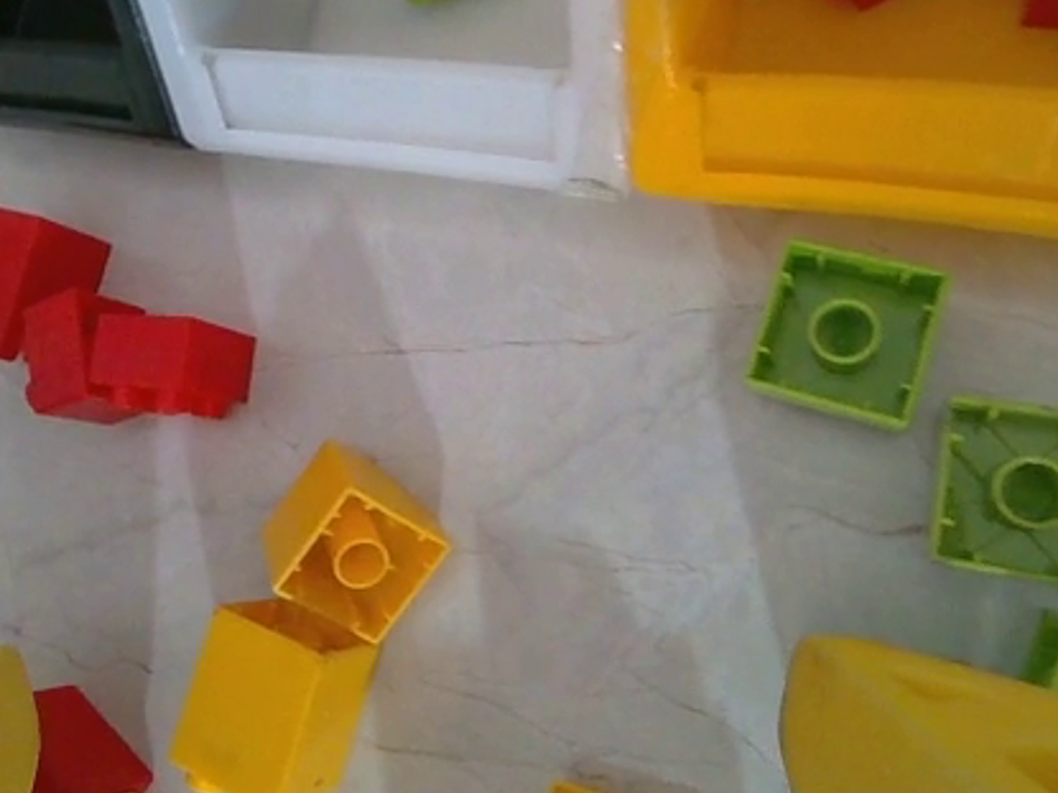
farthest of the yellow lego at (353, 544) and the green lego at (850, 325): yellow lego
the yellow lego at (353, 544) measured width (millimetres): 40
